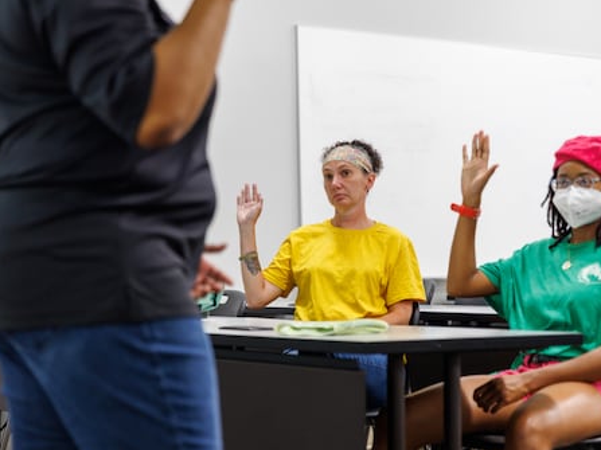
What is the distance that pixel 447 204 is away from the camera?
5.40 metres

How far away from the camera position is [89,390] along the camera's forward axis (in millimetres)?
894

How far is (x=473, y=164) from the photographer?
2581mm

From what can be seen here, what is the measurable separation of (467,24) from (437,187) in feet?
3.30

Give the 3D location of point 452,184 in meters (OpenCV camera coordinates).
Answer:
(0.83, -0.22, 5.43)

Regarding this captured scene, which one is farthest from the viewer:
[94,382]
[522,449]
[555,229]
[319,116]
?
[319,116]

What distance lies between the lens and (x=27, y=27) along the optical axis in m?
0.94

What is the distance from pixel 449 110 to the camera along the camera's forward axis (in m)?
5.49

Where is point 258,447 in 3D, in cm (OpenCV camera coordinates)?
(-9, 48, 214)

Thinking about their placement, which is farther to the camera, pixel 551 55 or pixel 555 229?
pixel 551 55

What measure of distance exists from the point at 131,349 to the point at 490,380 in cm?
137

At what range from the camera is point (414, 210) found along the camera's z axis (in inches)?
209

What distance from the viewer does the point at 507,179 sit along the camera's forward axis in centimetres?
563

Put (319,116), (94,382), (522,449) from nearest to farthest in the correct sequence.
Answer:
1. (94,382)
2. (522,449)
3. (319,116)

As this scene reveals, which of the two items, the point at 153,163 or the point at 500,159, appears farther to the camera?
the point at 500,159

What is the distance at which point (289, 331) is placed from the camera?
211 centimetres

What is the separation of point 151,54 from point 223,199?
13.3 ft

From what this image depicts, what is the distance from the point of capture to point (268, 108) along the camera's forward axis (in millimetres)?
5035

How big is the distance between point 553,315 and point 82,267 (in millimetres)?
1688

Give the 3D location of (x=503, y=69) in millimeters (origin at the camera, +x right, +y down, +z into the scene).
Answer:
(1168, -898, 5686)

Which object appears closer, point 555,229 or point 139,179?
point 139,179

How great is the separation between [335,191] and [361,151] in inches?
7.7

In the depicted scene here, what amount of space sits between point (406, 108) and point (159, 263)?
15.0 ft
